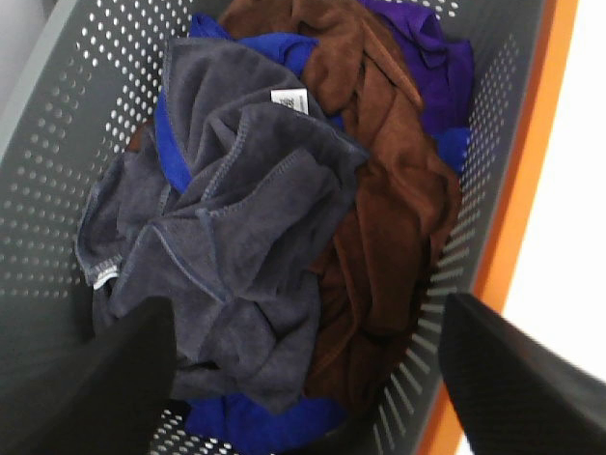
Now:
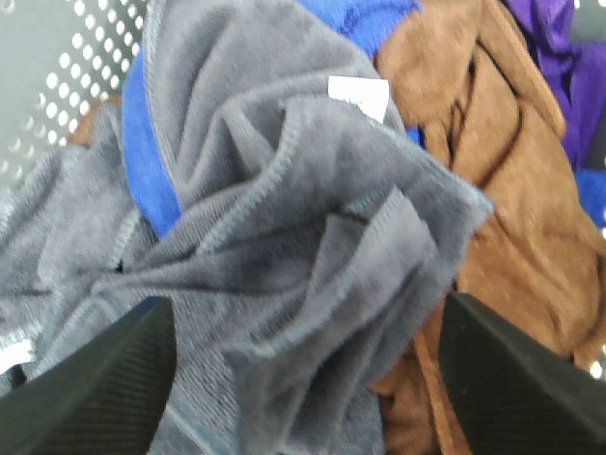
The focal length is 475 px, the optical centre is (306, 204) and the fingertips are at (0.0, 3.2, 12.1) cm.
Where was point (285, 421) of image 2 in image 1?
[250, 274]
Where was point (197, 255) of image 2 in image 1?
[201, 201]
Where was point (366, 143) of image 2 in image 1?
[295, 126]
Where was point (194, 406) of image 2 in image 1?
[204, 275]
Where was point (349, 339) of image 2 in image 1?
[284, 233]
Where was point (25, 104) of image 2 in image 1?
[100, 129]
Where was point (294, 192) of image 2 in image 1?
[251, 159]
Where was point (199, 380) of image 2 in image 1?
[206, 262]
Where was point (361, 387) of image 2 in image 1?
[302, 266]
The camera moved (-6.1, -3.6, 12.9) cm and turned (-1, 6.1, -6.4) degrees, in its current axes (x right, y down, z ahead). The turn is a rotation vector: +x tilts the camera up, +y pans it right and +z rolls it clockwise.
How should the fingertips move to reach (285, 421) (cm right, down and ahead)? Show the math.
Match in image 1: (250, 274)
Lens distortion: small
Without the rotation = (250, 274) rotated by (1, -6.1, 6.4) degrees = (191, 257)
Disparity in y = 257 − 421 = -164 px
Pixels from centre = 257 − 204 = 53 px
Depth = (focal length × move down − pixels from centre × move ahead) ÷ disparity = (475 × (-3.6) − 53 × 12.9) ÷ (-164) = (-1710 − 683.7) ÷ (-164) = -2393.7 ÷ (-164) = 14.6 cm
Right of the camera = (x − centre x) × depth ÷ focal length = (285 − 306) × 14.6 ÷ 475 = -0.6 cm
Down from the camera = (y − centre y) × depth ÷ focal length = (421 − 204) × 14.6 ÷ 475 = 6.7 cm
From the fingertips = (right, down, depth) − fingertips = (-0.6, 6.7, 14.6) − (0.0, 3.2, 12.1) = (-0.6, 3.5, 2.5) cm
Between the fingers? no
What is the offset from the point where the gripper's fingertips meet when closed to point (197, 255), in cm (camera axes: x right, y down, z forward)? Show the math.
Match in image 1: (201, 201)
Lens distortion: small
Without the rotation = (201, 201) rotated by (1, -6.1, 6.4) degrees = (148, 178)
Disparity in y = 178 − 255 = -77 px
Pixels from centre = 178 − 204 = -26 px
Depth = (focal length × move down − pixels from centre × move ahead) ÷ disparity = (475 × (-3.6) − (-26) × 12.9) ÷ (-77) = (-1710 − (-335.4)) ÷ (-77) = -1374.6 ÷ (-77) = 17.9 cm
Right of the camera = (x − centre x) × depth ÷ focal length = (197 − 306) × 17.9 ÷ 475 = -4.1 cm
Down from the camera = (y − centre y) × depth ÷ focal length = (255 − 204) × 17.9 ÷ 475 = 1.9 cm
From the fingertips = (right, down, depth) − fingertips = (-4.1, 1.9, 17.9) − (0.0, 3.2, 12.1) = (-4.1, -1.3, 5.8) cm
Between the fingers? no
